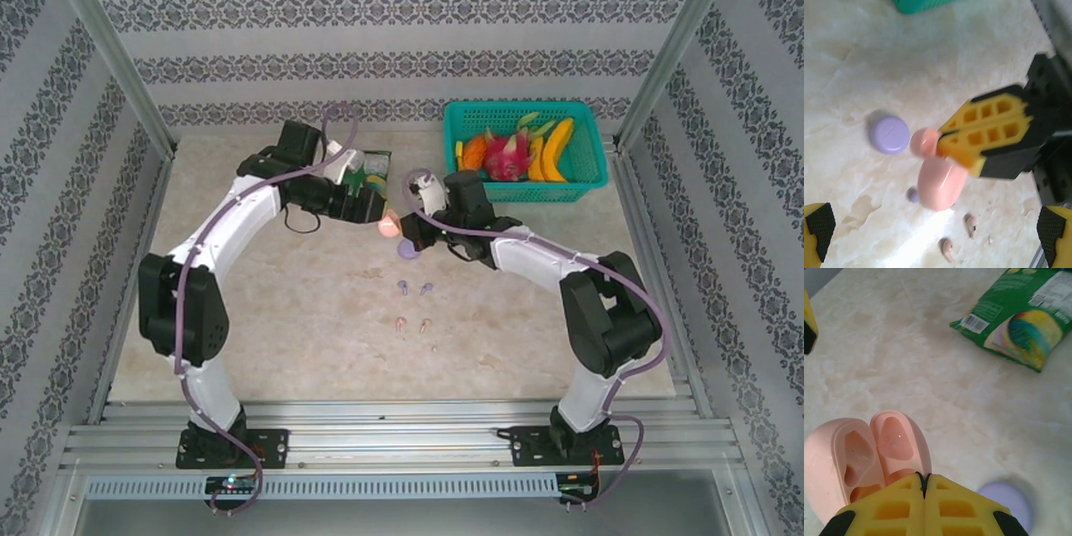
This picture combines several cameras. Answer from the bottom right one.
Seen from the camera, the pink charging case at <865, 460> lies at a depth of 8.5cm.
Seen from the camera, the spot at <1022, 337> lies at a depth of 24.9cm.
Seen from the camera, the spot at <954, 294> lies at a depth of 35.9cm.
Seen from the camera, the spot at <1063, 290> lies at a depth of 26.2cm.
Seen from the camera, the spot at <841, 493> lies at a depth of 7.3cm.
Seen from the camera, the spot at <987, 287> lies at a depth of 34.4cm.
